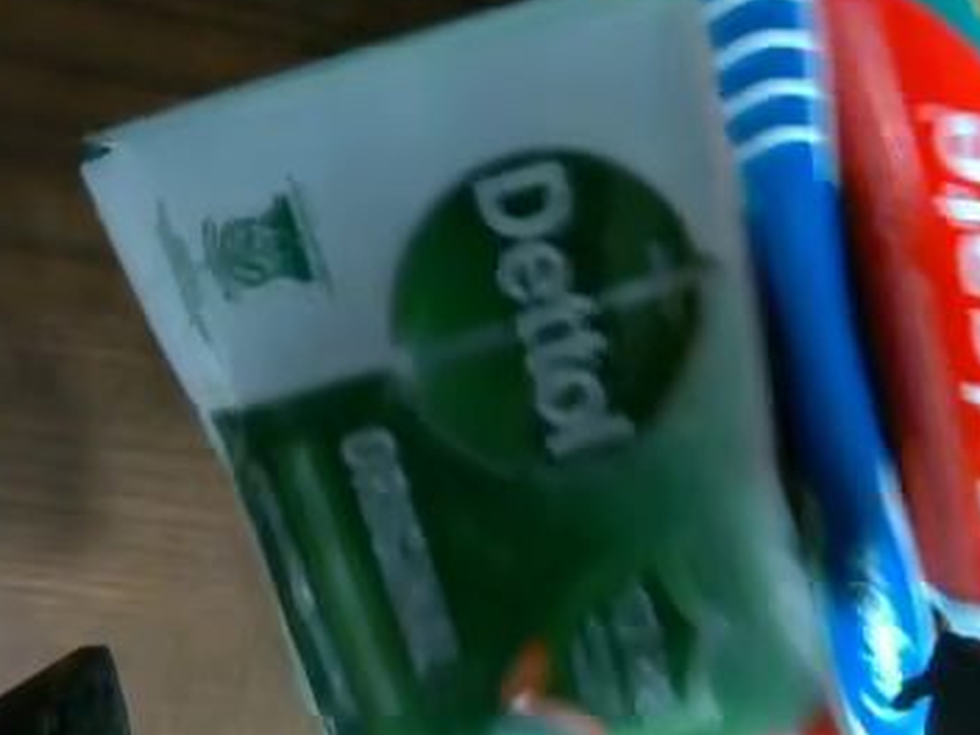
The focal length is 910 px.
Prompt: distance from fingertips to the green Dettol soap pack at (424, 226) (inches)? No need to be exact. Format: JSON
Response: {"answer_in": 2}

